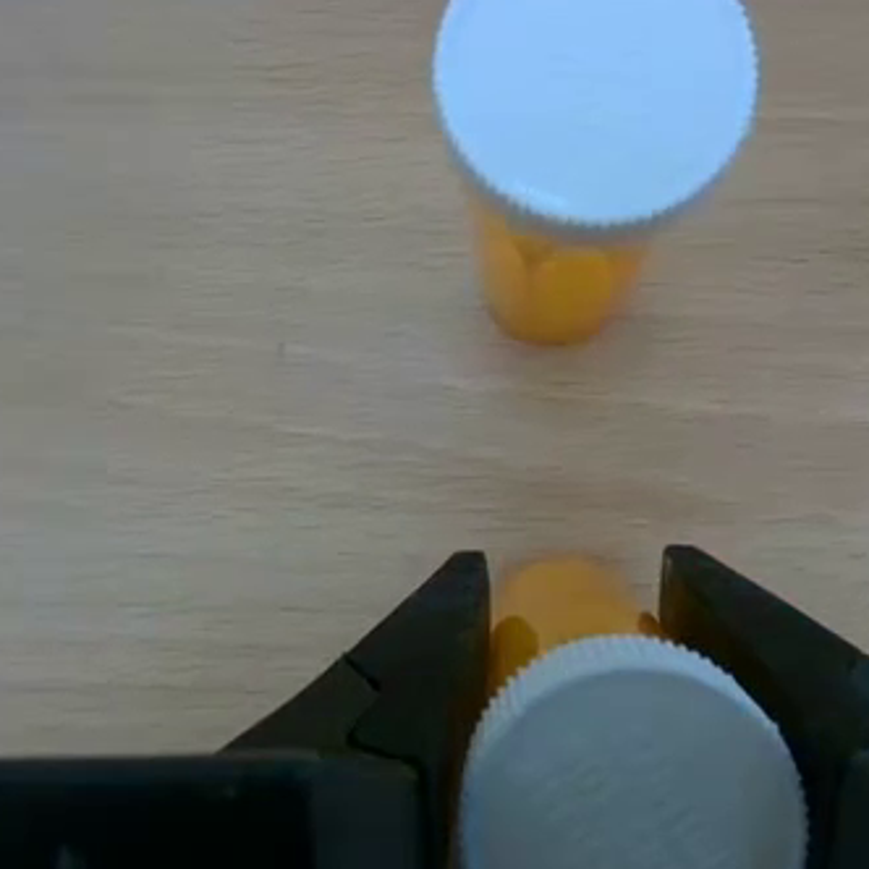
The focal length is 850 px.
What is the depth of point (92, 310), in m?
0.129
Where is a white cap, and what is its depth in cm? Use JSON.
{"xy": [632, 797], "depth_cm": 6.3}
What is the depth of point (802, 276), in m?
0.127
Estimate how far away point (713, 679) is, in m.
0.063
